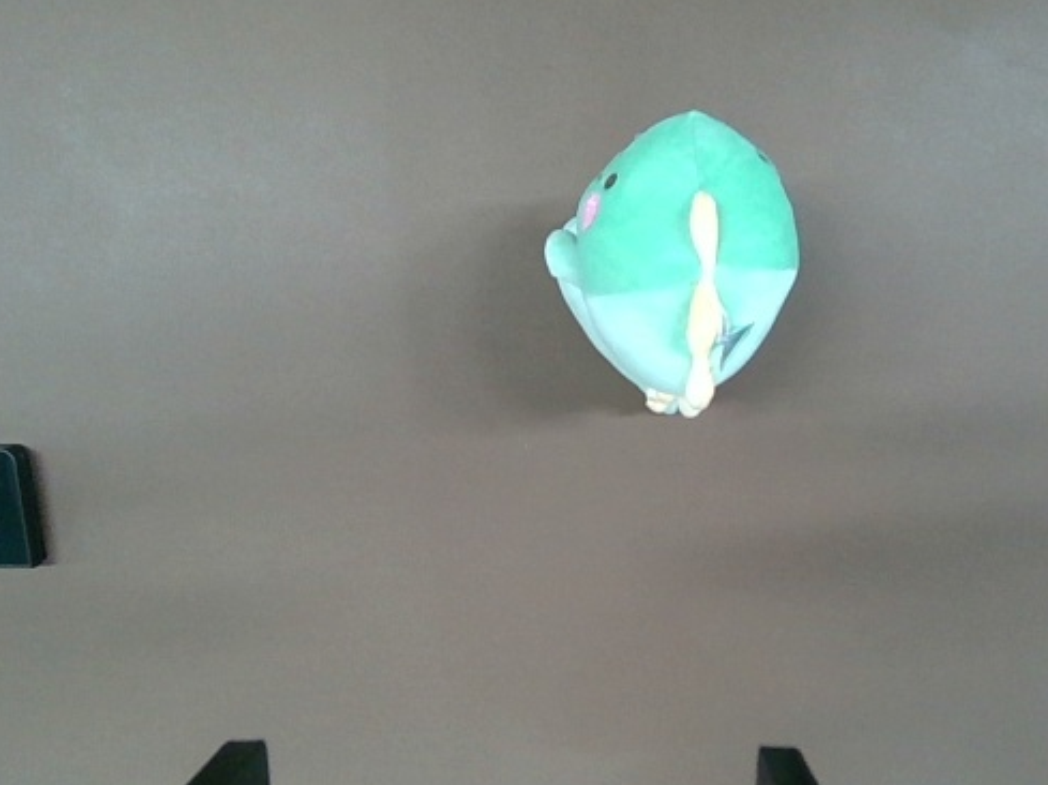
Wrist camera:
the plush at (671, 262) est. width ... 11.6 centimeters
